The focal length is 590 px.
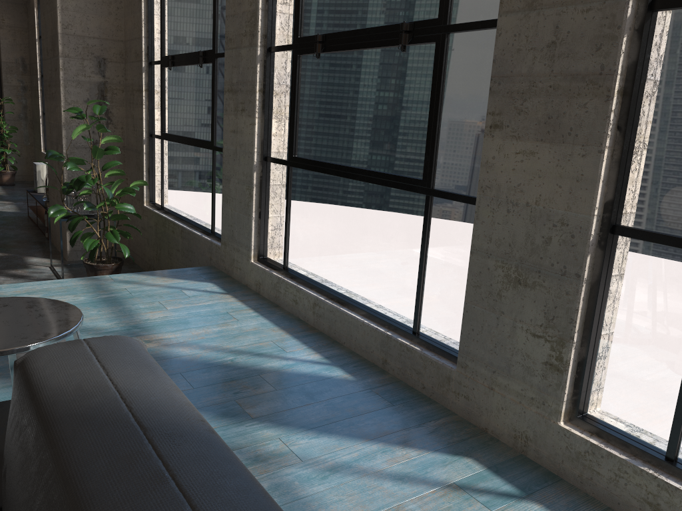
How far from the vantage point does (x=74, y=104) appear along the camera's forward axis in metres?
5.47

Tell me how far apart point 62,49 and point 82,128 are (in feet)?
4.53

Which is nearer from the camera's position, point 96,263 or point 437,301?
point 437,301

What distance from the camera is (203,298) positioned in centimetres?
345

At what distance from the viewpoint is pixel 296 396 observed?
7.62 ft

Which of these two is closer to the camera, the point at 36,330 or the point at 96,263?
the point at 36,330

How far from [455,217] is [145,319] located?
5.60ft

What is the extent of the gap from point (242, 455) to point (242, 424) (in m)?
0.20

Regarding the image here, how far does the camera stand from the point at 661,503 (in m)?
1.63

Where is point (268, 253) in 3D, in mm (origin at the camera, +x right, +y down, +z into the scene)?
(-448, -10, 3628)

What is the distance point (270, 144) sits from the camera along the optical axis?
11.5ft

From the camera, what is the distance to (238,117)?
3665 mm

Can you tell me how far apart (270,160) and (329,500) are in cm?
223

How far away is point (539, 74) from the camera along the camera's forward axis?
6.07 ft

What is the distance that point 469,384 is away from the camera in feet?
7.23

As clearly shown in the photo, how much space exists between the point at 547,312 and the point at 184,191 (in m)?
3.52

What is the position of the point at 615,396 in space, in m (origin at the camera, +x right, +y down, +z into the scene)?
(0.84, 0.43, 1.80)

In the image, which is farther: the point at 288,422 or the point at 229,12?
the point at 229,12

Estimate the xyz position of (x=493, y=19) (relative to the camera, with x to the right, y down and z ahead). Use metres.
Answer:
(0.53, -0.82, 2.06)

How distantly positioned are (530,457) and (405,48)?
164 centimetres

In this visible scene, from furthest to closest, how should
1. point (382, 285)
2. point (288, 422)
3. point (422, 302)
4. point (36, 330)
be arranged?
point (382, 285), point (422, 302), point (288, 422), point (36, 330)

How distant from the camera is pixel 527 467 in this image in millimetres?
1943

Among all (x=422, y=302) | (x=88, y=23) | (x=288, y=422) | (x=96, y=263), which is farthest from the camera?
(x=88, y=23)
